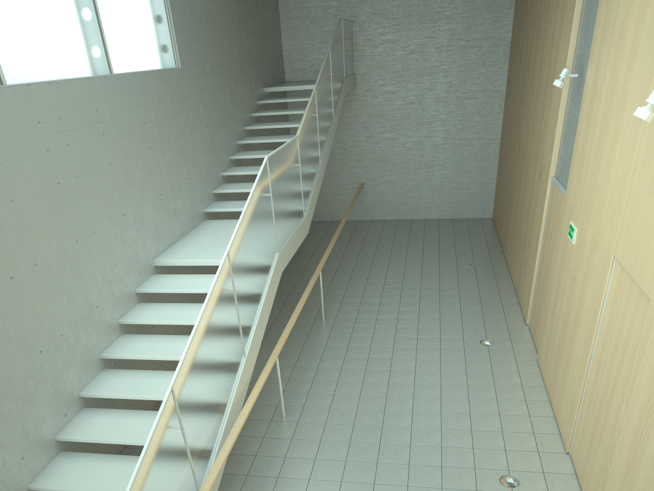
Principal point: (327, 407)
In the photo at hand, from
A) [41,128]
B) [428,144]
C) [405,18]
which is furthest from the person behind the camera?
[428,144]

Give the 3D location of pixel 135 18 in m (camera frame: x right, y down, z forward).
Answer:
(-2.11, -4.27, 5.95)

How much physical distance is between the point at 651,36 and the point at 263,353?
5374 mm

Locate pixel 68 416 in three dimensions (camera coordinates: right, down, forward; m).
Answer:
(-2.41, 0.08, 5.05)

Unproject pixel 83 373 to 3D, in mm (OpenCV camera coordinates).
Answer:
(-2357, -333, 5264)

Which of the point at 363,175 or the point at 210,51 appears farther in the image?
the point at 363,175

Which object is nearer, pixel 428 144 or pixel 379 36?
pixel 379 36

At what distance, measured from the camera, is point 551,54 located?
7.00 meters

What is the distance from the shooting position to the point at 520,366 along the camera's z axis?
699 centimetres

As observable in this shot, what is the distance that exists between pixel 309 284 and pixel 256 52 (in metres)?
5.46

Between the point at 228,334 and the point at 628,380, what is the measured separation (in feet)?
10.5

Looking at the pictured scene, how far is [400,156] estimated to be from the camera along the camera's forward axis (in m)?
12.4

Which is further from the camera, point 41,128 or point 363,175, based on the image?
point 363,175

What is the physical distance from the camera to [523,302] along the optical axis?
827 centimetres

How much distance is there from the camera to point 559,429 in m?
5.82

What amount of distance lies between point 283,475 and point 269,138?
6.43 meters

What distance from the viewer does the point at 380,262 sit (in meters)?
10.6

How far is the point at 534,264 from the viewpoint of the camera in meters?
7.50

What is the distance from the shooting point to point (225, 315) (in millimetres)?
4673

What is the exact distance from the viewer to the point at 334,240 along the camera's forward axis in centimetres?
913

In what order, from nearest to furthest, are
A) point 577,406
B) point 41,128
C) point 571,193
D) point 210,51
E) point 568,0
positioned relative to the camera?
point 41,128 → point 577,406 → point 571,193 → point 568,0 → point 210,51

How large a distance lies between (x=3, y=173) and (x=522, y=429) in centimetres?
531

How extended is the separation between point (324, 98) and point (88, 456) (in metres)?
6.76
